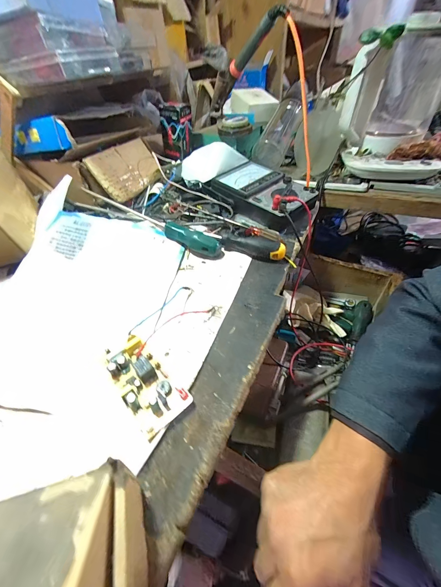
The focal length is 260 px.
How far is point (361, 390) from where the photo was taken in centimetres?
27.6

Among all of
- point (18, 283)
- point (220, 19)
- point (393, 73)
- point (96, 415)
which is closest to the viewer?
point (96, 415)

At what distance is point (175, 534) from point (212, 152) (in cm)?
60.6

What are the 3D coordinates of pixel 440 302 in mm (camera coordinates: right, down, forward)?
(243, 10, 286)

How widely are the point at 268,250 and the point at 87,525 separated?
1.082 feet

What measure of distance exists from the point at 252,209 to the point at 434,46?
1.523 feet

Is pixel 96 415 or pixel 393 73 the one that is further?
pixel 393 73

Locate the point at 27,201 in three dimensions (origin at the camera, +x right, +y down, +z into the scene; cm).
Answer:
(-32.6, -15.6, 43.7)

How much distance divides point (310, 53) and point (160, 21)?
1.196 m

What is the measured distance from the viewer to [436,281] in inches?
11.78

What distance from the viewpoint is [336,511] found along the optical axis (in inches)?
8.71

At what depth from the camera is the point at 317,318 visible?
0.490 meters

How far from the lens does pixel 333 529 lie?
0.213 metres

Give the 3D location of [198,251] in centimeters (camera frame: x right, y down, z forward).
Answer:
(-3.3, -6.4, 39.5)

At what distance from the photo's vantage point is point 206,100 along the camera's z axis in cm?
62.6

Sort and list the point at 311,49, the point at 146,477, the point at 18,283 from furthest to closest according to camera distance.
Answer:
the point at 311,49, the point at 18,283, the point at 146,477

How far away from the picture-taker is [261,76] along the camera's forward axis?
865mm

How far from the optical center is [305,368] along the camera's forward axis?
431 millimetres

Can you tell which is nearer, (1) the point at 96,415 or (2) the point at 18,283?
(1) the point at 96,415

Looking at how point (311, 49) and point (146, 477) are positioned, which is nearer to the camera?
point (146, 477)

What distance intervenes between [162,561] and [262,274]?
299mm

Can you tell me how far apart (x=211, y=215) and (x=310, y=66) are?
1626 mm

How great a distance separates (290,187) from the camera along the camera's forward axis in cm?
45.4
